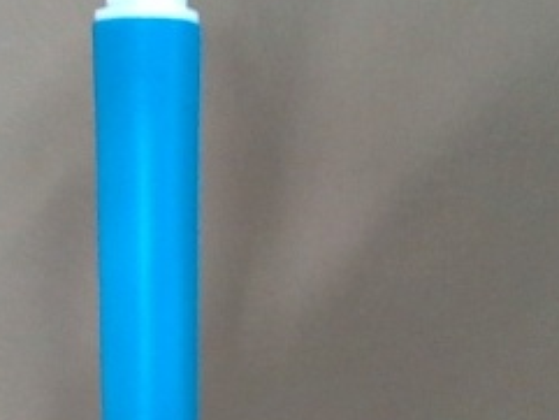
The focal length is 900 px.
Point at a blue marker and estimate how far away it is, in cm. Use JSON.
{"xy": [147, 31], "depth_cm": 11.6}
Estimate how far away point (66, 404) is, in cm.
19.2
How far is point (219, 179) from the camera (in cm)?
18.5
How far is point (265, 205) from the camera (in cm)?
18.8
